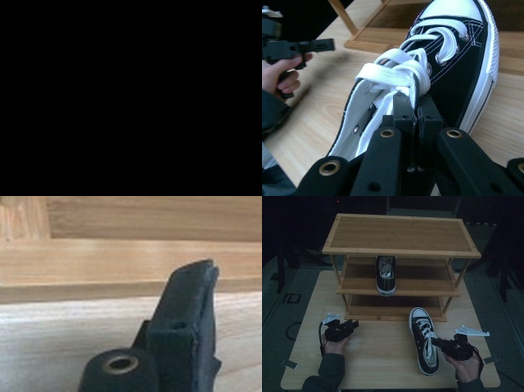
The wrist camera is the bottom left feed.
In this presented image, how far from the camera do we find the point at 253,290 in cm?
17.5

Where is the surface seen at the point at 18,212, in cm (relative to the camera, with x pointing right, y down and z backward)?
(-3.8, -2.9, -16.0)

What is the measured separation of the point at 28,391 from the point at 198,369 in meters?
0.071

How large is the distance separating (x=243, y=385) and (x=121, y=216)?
83 millimetres

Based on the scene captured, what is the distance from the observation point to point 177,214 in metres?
0.186

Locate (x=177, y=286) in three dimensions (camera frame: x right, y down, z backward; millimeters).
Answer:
(10, -2, -92)

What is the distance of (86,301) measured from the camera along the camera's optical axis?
155mm

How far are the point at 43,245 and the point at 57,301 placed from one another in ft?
0.065

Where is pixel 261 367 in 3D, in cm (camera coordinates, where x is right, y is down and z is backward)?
(4.9, 2.8, -15.3)

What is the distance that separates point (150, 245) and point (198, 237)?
1.09 inches

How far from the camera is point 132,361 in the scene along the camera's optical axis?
0.076 m

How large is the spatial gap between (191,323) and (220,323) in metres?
0.088

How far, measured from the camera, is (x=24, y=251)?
151 millimetres

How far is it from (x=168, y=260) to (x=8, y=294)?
0.182ft

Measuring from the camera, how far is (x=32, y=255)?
0.150m

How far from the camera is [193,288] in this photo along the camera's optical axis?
0.295ft

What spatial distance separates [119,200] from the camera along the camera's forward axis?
7.17 inches

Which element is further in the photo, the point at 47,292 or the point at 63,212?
the point at 63,212

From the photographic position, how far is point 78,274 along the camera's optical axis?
150 millimetres
